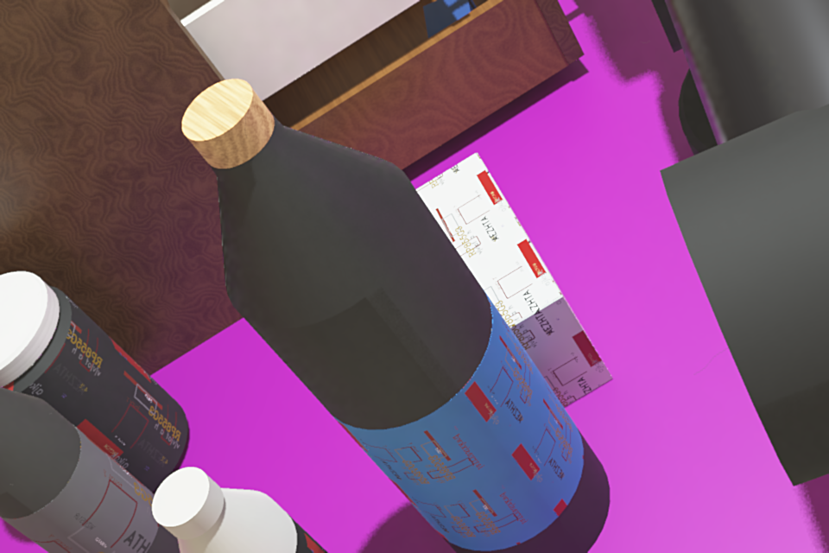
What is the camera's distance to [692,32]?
1.564 ft

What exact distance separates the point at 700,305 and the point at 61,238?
0.374 m

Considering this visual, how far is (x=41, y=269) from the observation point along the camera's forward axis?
2.735ft

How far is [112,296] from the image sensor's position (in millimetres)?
864

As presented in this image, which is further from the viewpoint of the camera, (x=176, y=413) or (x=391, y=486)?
(x=176, y=413)

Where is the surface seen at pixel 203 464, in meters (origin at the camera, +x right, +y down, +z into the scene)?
(-0.129, 0.114, 0.846)

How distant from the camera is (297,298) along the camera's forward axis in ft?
1.746

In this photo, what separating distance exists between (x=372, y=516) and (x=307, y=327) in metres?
0.255

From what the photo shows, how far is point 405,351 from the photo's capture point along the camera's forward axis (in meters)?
0.558

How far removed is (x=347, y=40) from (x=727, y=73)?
1.347ft

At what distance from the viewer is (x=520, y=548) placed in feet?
2.195

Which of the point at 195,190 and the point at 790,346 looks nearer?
the point at 790,346

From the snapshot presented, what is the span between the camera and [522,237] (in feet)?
2.402

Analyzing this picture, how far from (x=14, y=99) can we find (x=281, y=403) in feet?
0.784

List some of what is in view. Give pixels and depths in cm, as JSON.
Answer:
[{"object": "bottle", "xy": [394, 333], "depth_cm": 55.0}]

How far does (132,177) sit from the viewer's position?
2.669 ft

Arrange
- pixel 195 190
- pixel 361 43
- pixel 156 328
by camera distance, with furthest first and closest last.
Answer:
pixel 361 43 > pixel 156 328 > pixel 195 190

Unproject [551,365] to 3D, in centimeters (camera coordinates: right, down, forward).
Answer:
(7.2, 4.7, 72.8)
